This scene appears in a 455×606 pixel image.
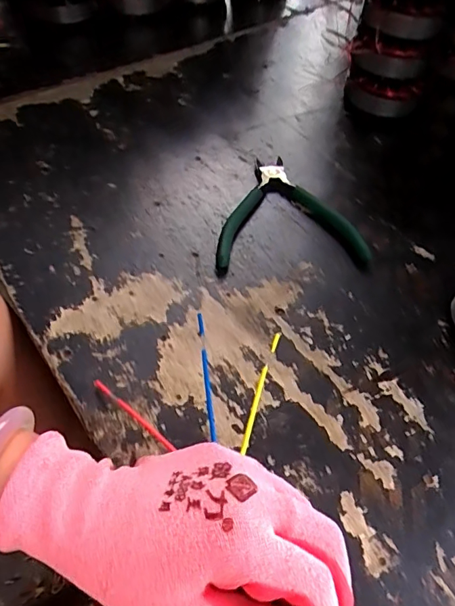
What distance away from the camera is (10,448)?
0.723 ft

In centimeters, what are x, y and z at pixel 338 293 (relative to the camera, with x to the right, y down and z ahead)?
(9.2, -0.8, 39.3)

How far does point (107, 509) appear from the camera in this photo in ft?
0.665

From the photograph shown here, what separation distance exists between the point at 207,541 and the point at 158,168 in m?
0.380

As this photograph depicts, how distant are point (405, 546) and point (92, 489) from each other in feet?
0.616

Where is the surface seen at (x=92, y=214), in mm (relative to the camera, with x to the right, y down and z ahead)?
(-123, -81, 432)

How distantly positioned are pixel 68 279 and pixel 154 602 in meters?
0.259

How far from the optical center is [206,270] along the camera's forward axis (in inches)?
15.78

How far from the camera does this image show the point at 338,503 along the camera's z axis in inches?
11.49

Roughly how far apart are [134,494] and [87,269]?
0.746 ft

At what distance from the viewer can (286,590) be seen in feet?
0.611

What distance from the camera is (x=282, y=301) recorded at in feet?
1.263

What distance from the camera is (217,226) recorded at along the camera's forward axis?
1.408 feet

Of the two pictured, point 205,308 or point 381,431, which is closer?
point 381,431

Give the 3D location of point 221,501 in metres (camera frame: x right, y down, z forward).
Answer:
(-0.002, 0.083, 0.198)

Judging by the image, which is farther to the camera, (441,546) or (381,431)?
(381,431)

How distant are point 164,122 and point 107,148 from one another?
84 millimetres

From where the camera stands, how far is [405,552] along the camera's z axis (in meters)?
0.277

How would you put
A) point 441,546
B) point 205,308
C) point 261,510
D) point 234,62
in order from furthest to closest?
point 234,62 > point 205,308 > point 441,546 > point 261,510

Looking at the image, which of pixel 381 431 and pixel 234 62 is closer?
pixel 381 431

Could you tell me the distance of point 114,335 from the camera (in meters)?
0.355

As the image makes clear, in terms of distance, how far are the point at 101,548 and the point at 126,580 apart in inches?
0.64

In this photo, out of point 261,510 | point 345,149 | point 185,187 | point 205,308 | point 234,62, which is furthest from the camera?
point 234,62
